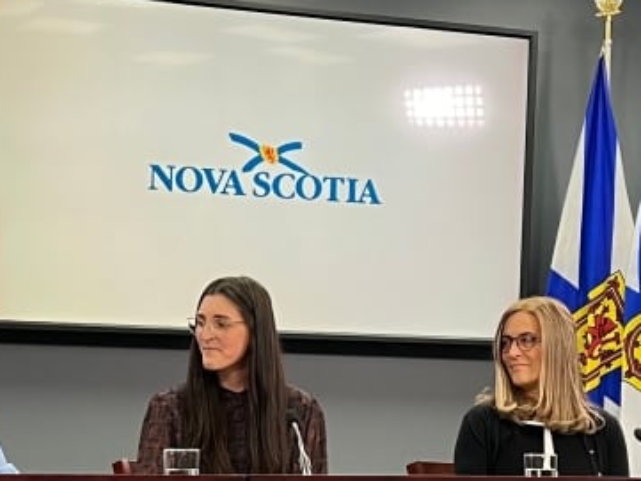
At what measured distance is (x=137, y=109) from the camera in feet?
18.0

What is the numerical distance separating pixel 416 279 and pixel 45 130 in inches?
54.7

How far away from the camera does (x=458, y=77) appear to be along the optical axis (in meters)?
5.88

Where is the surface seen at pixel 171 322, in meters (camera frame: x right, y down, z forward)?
(-0.49, 0.27, 5.47)

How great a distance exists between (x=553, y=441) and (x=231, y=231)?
68.7 inches

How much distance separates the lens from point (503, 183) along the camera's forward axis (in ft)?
19.4

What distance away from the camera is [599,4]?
6064 millimetres

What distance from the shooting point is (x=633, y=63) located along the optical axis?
6.24 meters

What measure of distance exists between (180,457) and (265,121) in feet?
9.01

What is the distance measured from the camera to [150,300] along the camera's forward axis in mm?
5456

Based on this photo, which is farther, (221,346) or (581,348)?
(581,348)

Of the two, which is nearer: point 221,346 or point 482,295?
point 221,346

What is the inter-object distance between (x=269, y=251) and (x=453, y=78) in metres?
0.92

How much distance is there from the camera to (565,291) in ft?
19.3

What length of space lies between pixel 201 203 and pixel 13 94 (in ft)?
2.36

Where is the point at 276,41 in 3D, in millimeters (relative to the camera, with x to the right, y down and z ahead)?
(-152, -682, 5678)

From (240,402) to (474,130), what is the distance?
7.36 ft

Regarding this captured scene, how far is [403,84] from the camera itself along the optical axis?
19.1 feet

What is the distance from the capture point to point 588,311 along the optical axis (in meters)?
5.87

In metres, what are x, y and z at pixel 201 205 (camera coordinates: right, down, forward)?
(-0.40, -0.12, 5.54)
